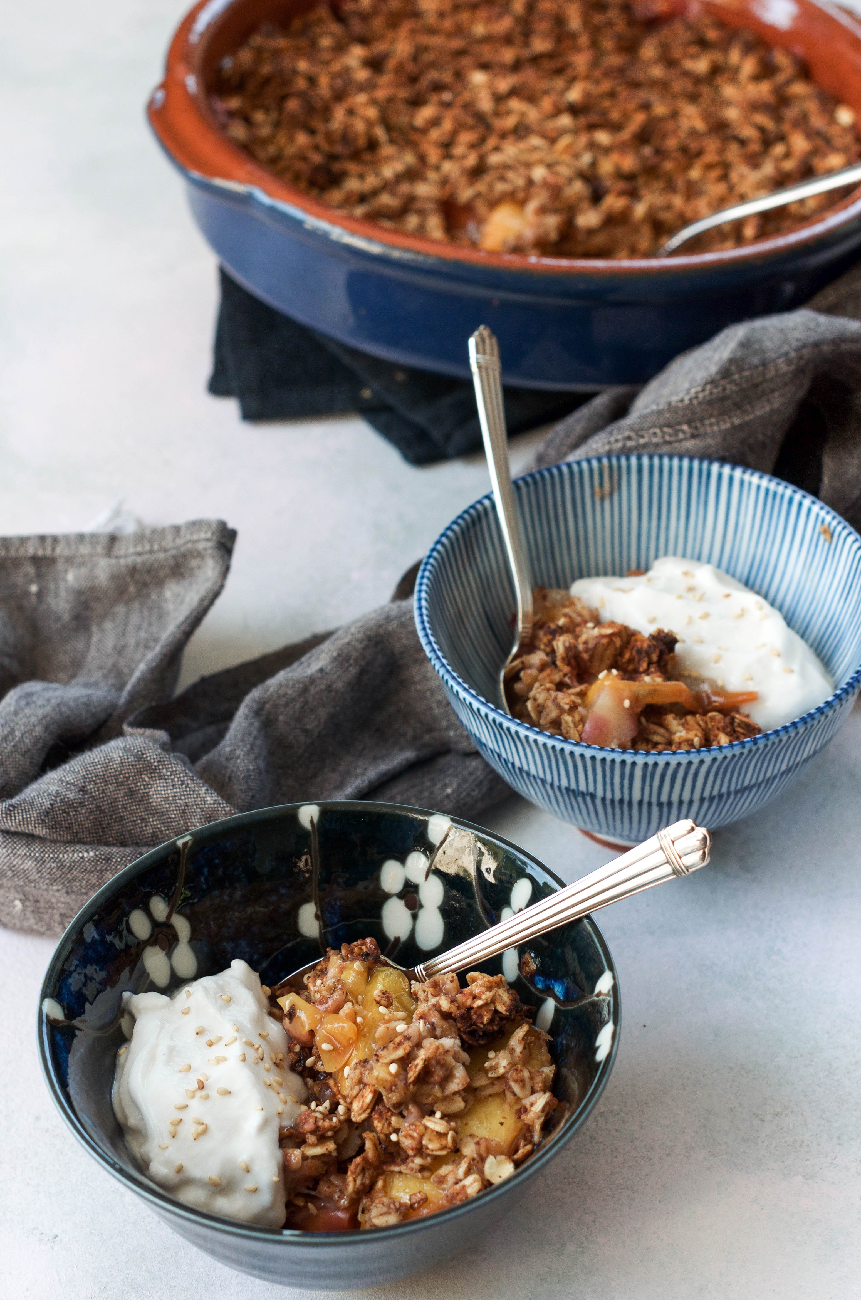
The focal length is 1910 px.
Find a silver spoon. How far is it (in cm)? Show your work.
Location: (569, 901)
Opposite edges: (272, 991), (709, 843)
Span in pixels = √((709 − 272)² + (991 − 843)²) = 461 px
Real span ≈ 11.4 cm
Depth = focal length × real span / span in pixels = 1910 × 11.4 / 461 = 47.2 cm
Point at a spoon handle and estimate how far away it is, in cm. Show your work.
Location: (501, 468)
Opposite edges: (480, 328), (527, 640)
Span in pixels = √((527 − 480)² + (640 − 328)²) = 316 px
Real span ≈ 9.8 cm
Depth = focal length × real span / span in pixels = 1910 × 9.8 / 316 = 59.2 cm
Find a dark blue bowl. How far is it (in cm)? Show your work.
Location: (276, 939)
Opposite edges: (46, 986), (615, 1013)
Span in pixels = √((615 − 46)² + (1013 − 986)²) = 570 px
Real span ≈ 14.9 cm
Depth = focal length × real span / span in pixels = 1910 × 14.9 / 570 = 49.9 cm
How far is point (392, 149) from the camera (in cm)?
80.9
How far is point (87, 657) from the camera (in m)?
0.666
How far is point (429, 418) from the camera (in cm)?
78.3
